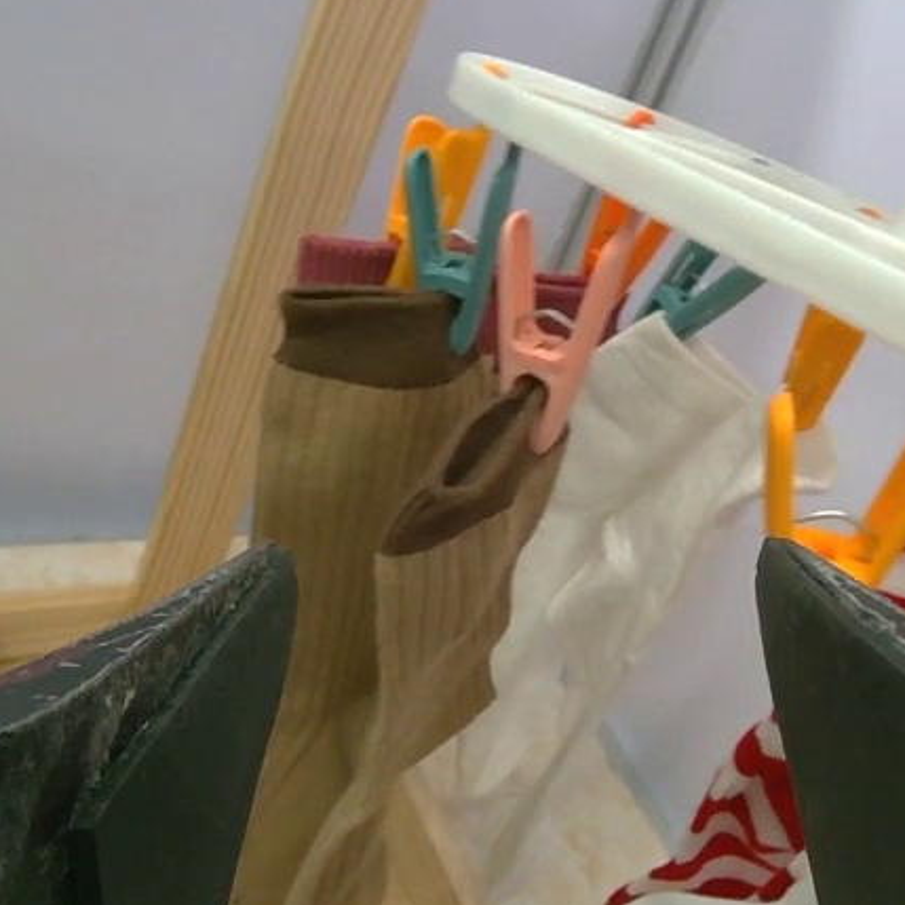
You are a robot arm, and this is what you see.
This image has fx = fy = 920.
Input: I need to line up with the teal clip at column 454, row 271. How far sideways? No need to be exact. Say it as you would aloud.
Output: left by twenty millimetres
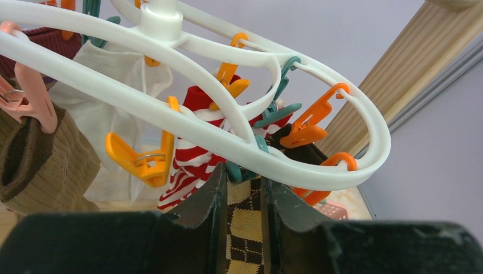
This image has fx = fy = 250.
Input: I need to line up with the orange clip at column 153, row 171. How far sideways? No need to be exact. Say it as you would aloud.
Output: left by fifty-four millimetres
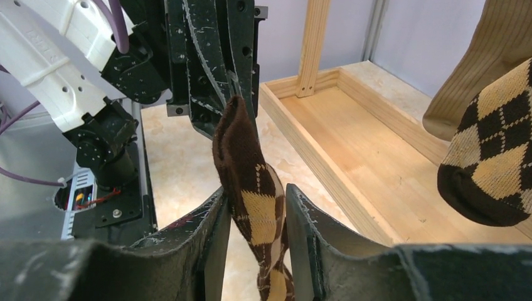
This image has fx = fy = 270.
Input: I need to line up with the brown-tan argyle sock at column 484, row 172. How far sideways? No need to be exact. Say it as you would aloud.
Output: right by one hundred seventy-six millimetres
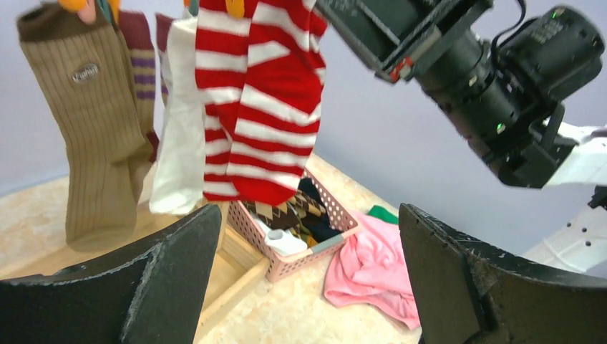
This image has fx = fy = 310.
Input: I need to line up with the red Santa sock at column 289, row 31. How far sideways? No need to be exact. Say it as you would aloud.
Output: left by fifteen millimetres
